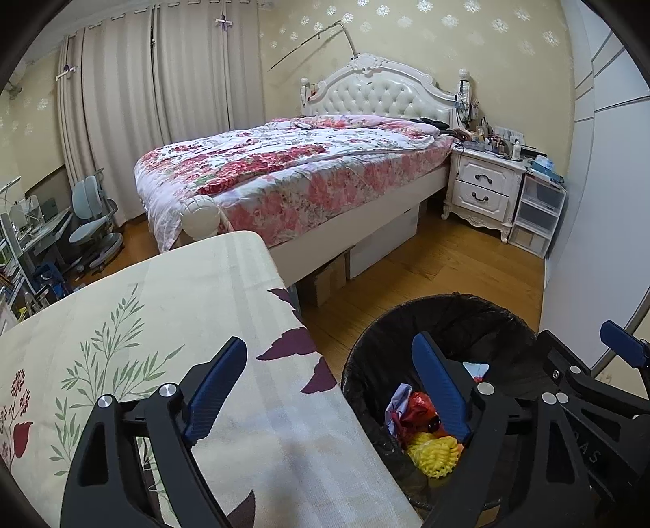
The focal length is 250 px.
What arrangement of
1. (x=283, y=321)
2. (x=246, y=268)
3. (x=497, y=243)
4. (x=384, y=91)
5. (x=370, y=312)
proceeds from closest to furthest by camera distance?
(x=283, y=321), (x=246, y=268), (x=370, y=312), (x=497, y=243), (x=384, y=91)

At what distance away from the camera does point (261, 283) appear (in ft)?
0.834

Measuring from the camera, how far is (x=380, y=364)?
28.1cm

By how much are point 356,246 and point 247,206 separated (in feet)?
2.054

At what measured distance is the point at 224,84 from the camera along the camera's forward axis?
2.127m

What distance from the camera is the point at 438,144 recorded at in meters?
1.262

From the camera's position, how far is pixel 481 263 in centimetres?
126.6

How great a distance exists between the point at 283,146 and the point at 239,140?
0.739 meters

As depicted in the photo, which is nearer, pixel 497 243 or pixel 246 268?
pixel 246 268

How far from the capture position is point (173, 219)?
1.698ft

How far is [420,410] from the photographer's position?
25.6cm

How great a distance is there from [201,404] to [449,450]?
10.82 inches

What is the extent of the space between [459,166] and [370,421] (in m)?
1.695

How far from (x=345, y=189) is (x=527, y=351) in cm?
74.1

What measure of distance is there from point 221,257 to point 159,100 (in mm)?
2795

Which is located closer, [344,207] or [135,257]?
[344,207]

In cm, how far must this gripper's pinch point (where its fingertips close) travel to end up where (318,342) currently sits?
84.1

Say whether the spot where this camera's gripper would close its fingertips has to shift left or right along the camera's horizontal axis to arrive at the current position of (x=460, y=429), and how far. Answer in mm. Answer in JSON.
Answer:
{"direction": "right", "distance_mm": 41}

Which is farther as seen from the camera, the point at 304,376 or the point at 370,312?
the point at 370,312

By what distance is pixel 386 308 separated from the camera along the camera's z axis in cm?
106.4

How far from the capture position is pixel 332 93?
6.966 ft

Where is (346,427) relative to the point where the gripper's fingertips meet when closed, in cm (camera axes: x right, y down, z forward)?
(1.3, 6.5, 0.8)

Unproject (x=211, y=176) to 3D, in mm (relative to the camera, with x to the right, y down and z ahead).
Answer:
(-312, -263, 593)

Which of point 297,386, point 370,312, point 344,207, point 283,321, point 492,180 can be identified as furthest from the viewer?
point 492,180

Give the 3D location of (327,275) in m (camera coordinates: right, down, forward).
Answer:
(0.005, 0.010, 1.031)

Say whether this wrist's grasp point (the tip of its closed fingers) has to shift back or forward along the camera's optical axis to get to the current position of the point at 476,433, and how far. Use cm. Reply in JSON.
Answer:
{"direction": "back", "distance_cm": 8.2}

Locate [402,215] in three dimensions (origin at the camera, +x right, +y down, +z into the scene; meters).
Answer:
(0.419, -0.320, 1.302)
